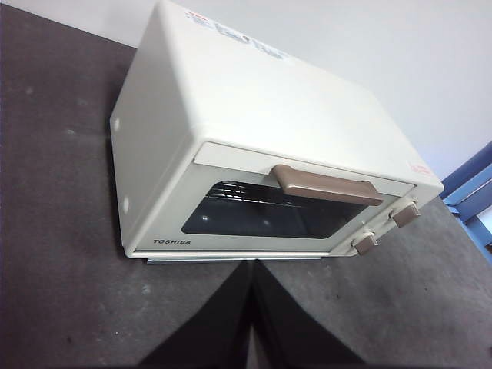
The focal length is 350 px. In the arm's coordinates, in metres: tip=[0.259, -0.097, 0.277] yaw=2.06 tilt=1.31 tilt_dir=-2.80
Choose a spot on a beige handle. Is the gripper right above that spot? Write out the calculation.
Beige handle: at (327, 187)
Where the gripper would land: below the picture
Offset right in the picture ~ 0.105 m
Offset up in the picture ~ 0.169 m
Picture right, in the arm's axes = (cos(yaw), sin(yaw)) = (cos(2.06), sin(2.06)) = (-0.470, 0.883)
Picture up, in the arm's axes = (-sin(yaw), cos(yaw)) = (-0.883, -0.470)
Move = offset right * picture right + offset up * picture up = 0.105 * (-0.470, 0.883) + 0.169 * (-0.883, -0.470) = (-0.199, 0.013) m
New position = tip + move = (0.259, -0.097) + (-0.199, 0.013) = (0.060, -0.084) m
Distance to move = sqrt((-0.199)**2 + 0.013**2) = 0.199 m
Lined up (within 0.02 m)? 0.199 >= 0.02, so no
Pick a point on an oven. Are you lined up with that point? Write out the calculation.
Oven: at (254, 147)
Where the gripper would land: below the picture
Offset right in the picture ~ 0.023 m
Offset up in the picture ~ 0.156 m
Picture right, in the arm's axes = (cos(yaw), sin(yaw)) = (cos(2.06), sin(2.06)) = (-0.470, 0.883)
Picture up, in the arm's axes = (-sin(yaw), cos(yaw)) = (-0.883, -0.470)
Move = offset right * picture right + offset up * picture up = 0.023 * (-0.470, 0.883) + 0.156 * (-0.883, -0.470) = (-0.149, -0.053) m
New position = tip + move = (0.259, -0.097) + (-0.149, -0.053) = (0.110, -0.150) m
Distance to move = sqrt((-0.149)**2 + (-0.053)**2) = 0.158 m
Lined up (within 0.02 m)? 0.158 >= 0.02, so no
